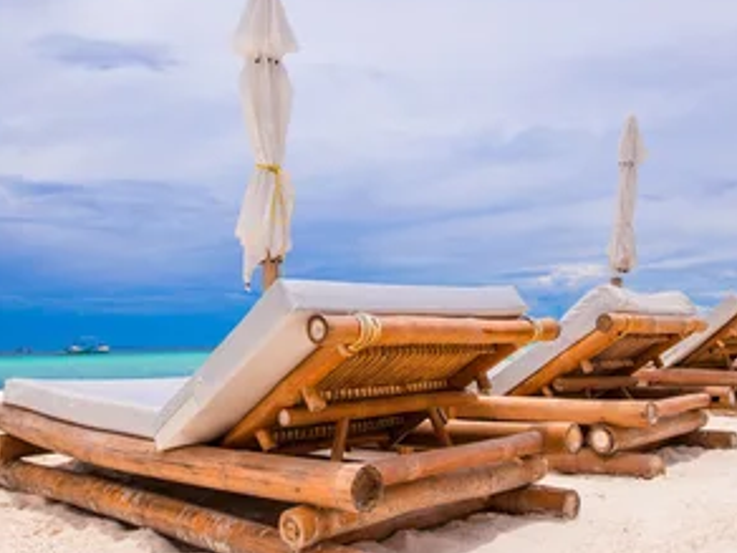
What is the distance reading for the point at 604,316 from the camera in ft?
20.6

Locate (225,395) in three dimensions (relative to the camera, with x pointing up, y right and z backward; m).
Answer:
(-0.53, -0.64, -3.59)

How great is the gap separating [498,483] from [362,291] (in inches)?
58.7

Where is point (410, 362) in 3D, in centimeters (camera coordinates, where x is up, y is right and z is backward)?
(-42, 20, -402)

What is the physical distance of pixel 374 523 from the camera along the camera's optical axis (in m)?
3.96

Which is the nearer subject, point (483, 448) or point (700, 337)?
point (483, 448)

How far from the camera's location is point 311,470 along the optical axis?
3403 millimetres

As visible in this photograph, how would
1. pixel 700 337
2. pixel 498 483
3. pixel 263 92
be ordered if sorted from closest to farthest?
pixel 498 483, pixel 263 92, pixel 700 337

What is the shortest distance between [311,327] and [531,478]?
6.77 ft

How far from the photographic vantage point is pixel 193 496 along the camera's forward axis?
4.56 meters

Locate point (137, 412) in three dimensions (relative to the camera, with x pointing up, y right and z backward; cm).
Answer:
(-71, -122, -420)

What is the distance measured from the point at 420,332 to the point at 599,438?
275 cm

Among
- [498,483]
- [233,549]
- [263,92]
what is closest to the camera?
[233,549]

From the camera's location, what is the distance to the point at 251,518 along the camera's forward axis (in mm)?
4104

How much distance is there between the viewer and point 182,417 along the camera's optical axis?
12.3ft

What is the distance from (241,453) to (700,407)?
176 inches

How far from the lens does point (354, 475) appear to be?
327cm

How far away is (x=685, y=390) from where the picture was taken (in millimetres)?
8649

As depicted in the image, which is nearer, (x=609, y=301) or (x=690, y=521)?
(x=690, y=521)

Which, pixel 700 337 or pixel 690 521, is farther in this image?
pixel 700 337

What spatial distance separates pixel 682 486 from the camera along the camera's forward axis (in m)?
5.48

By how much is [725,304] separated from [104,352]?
62015 millimetres

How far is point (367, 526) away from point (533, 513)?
1.18 metres
